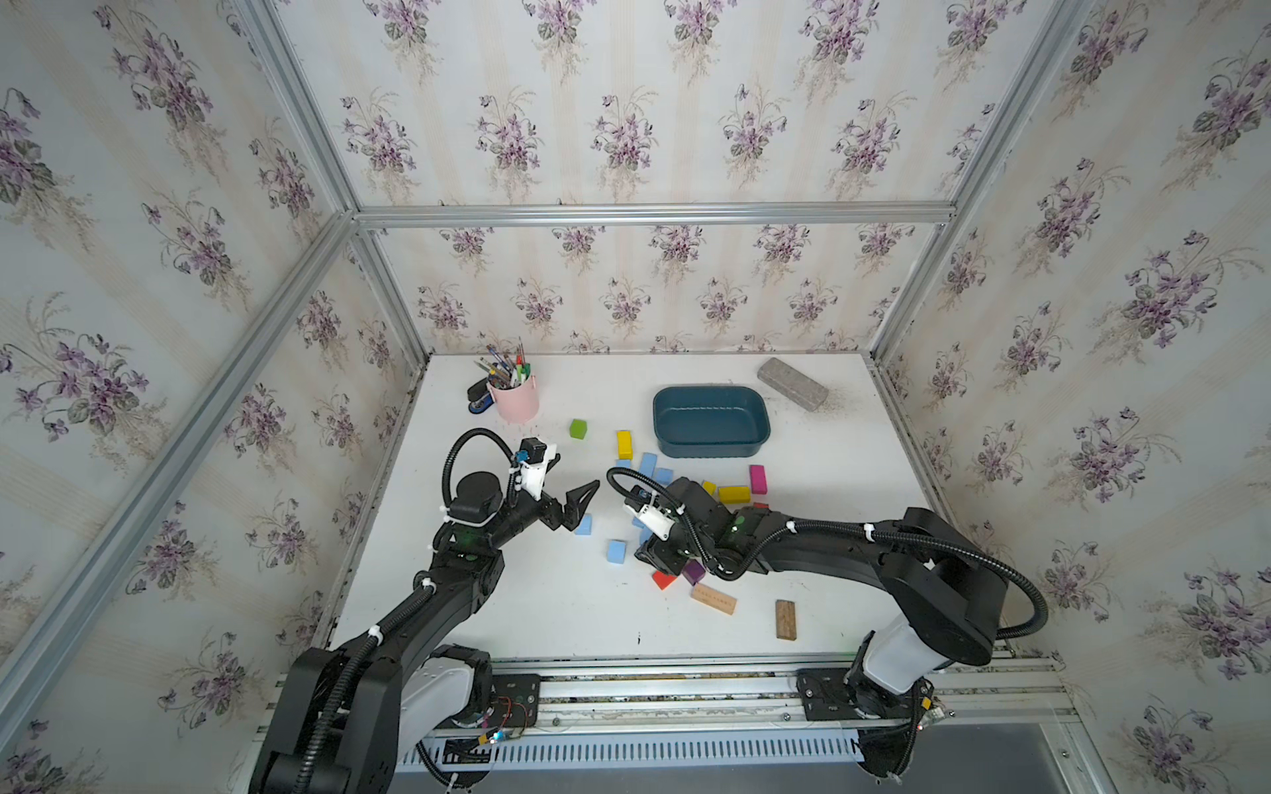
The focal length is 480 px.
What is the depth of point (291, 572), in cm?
80.6
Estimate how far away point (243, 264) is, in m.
0.711
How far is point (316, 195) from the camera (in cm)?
86.9
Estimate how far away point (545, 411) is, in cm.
111.5
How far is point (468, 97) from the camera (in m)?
0.832
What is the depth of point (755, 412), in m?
1.073
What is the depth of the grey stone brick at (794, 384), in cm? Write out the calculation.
Real size: about 16.5 cm
Edges: (763, 365), (825, 402)
Size in the image = sqrt((825 - 763)^2 + (402 - 365)^2) = 72 px
Depth = focal length * real size / size in the image = 480 * 16.5 / 72 = 110.0 cm
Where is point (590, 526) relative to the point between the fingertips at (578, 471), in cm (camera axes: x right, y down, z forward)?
1.0, 12.1, 10.6
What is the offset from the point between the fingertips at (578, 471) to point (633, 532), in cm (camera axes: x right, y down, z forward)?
9.1, 13.1, 10.4
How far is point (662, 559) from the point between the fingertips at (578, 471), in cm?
19.9
